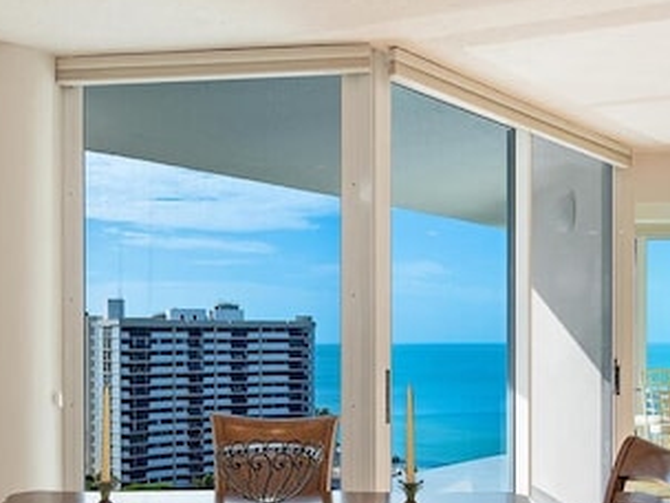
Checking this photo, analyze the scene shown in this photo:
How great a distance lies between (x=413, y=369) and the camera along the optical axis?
3.97 m

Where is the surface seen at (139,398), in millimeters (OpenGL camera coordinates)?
(-887, -666, -3839)

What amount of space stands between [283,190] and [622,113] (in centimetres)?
218

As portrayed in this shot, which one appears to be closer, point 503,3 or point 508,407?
point 503,3

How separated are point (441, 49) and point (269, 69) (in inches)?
29.1

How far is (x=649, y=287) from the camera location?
9434 mm

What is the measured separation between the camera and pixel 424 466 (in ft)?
13.4

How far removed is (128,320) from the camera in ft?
12.7

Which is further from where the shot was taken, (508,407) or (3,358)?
(508,407)

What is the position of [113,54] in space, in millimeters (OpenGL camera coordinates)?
(-958, 840, -3784)

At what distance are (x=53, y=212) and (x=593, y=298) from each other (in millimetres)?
3178

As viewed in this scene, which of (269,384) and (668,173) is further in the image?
(668,173)

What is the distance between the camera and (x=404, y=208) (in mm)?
4066

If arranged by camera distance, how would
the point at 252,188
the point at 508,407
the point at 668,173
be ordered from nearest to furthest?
the point at 252,188
the point at 508,407
the point at 668,173

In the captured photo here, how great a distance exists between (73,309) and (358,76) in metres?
1.61

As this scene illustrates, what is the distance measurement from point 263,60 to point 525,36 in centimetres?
109

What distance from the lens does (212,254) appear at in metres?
3.93

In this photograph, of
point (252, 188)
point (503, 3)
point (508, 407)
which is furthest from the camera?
point (508, 407)

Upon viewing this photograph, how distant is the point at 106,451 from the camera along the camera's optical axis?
196 cm

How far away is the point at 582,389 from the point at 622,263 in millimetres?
784

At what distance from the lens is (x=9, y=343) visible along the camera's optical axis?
3.45 meters

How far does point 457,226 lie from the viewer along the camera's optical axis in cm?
450

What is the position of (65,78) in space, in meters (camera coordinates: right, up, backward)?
(-1.17, 0.74, -3.79)
